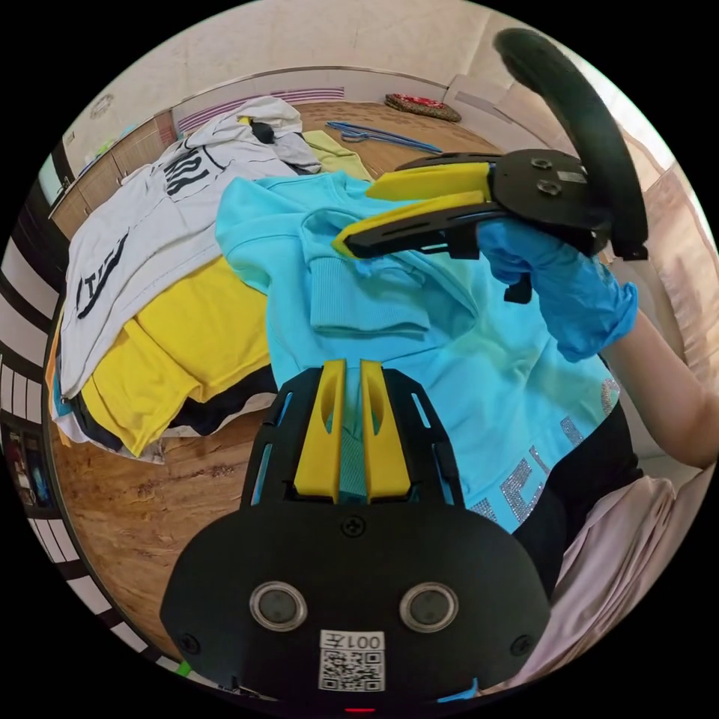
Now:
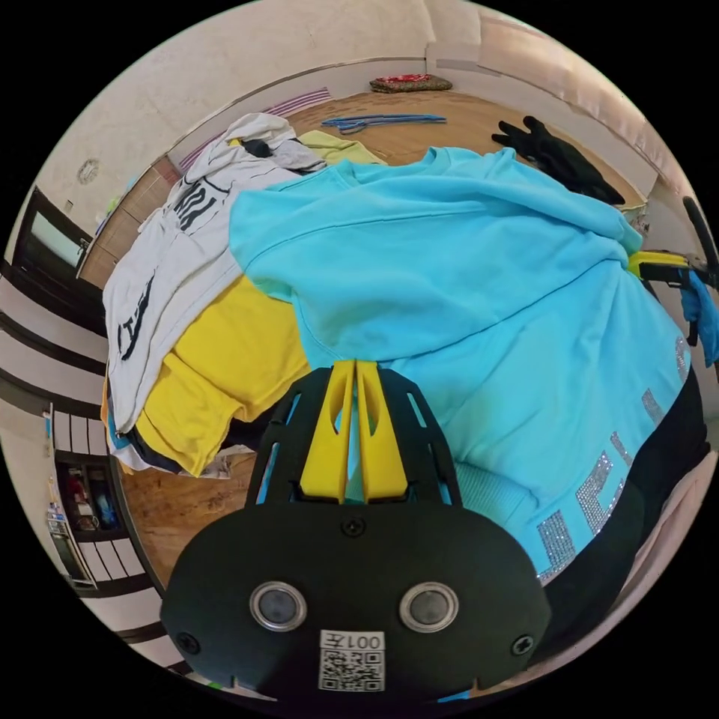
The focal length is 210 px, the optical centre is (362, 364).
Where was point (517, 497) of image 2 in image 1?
hidden
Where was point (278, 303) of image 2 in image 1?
[252, 292]
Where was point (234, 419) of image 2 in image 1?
[188, 398]
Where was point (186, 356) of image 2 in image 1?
[149, 326]
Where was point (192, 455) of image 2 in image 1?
[134, 432]
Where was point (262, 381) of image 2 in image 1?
[223, 363]
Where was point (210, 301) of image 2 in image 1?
[184, 274]
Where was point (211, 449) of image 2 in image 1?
[158, 427]
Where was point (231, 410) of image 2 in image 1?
[188, 388]
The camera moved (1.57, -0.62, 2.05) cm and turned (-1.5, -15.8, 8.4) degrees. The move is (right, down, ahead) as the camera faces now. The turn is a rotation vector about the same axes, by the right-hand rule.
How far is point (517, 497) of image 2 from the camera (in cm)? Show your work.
In image 1: hidden, so can't triangulate
Estimated depth: about 7.4 cm
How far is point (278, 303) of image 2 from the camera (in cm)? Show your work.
In image 1: (252, 292)
Lens distortion: too large to triangulate
Estimated depth: about 19.1 cm
